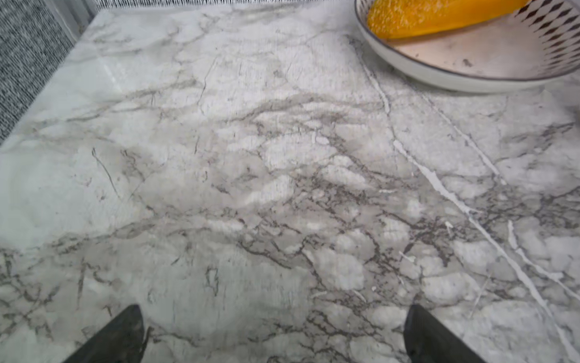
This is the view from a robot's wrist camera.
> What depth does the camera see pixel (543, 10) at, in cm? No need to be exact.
~26 centimeters
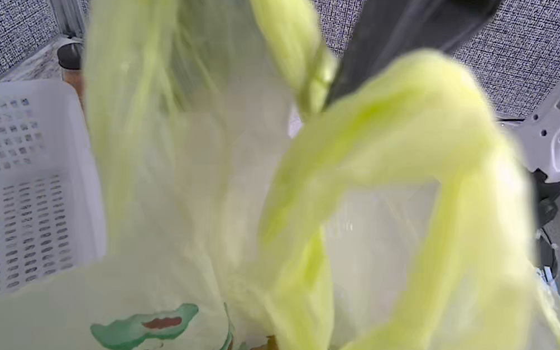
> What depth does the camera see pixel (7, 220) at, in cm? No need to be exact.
~44 centimeters
